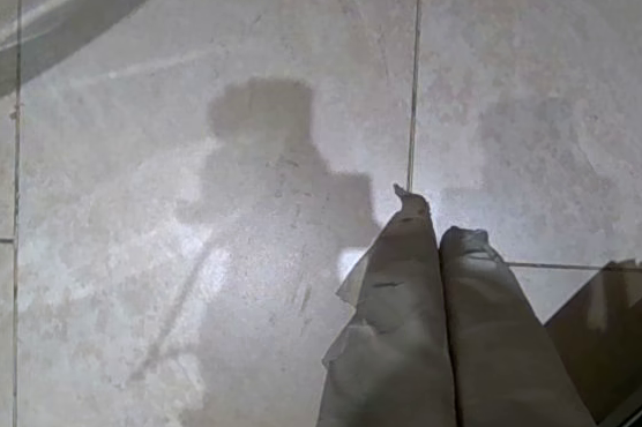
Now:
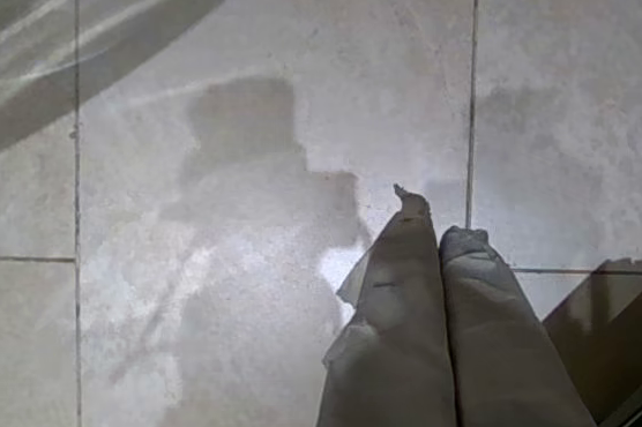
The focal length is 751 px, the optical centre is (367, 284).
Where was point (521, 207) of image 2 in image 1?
[461, 198]
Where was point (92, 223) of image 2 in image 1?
[32, 204]
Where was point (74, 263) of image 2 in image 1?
[12, 244]
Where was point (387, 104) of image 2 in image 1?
[328, 92]
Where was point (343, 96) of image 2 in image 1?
[285, 82]
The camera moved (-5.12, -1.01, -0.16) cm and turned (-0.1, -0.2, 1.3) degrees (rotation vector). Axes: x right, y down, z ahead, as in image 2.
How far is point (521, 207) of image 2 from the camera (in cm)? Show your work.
Match in image 1: (461, 198)
Lens distortion: small
Without the rotation = (461, 198) rotated by (0.1, 0.2, -1.3) degrees = (462, 194)
Shift in x = 462 - 521 = -59 px
Pixels from centre = 462 - 367 = 95 px
Depth = (focal length × move right - pixels from centre × move ahead) / shift = (751 × (-5.12) - 95 × (-0.16)) / (-59) = (-3845.12 - (-15.2)) / (-59) = -3829.92 / (-59) = 64.9 cm
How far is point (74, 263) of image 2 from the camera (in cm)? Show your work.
Match in image 1: (12, 244)
Lens distortion: small
Without the rotation = (12, 244) rotated by (0.1, 0.2, -1.3) degrees = (14, 251)
Shift in x = 14 - 74 = -60 px
Pixels from centre = 14 - 367 = -353 px
Depth = (focal length × move right - pixels from centre × move ahead) / shift = (751 × (-5.12) - (-353) × (-0.16)) / (-60) = (-3845.12 - 56.48) / (-60) = -3901.6 / (-60) = 65.0 cm
